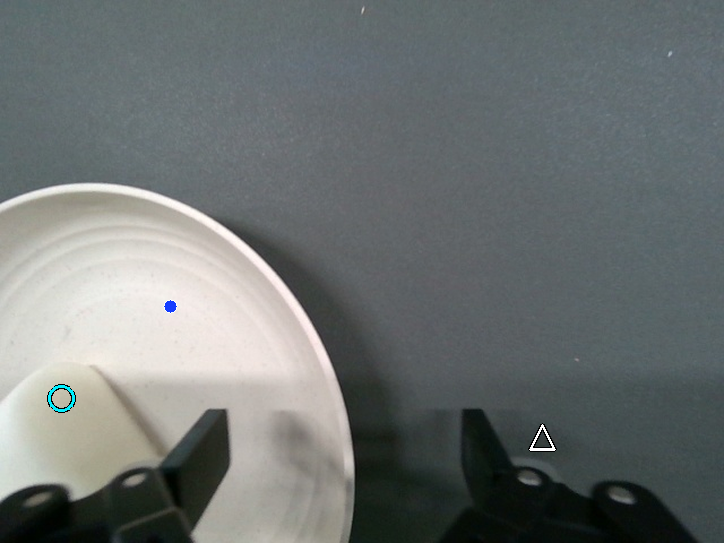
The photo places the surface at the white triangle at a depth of 16 centimetres.
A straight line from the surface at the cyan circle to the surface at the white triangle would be 18 centimetres long.
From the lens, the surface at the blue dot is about 17 centimetres away.
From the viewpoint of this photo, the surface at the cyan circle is 17 centimetres away.
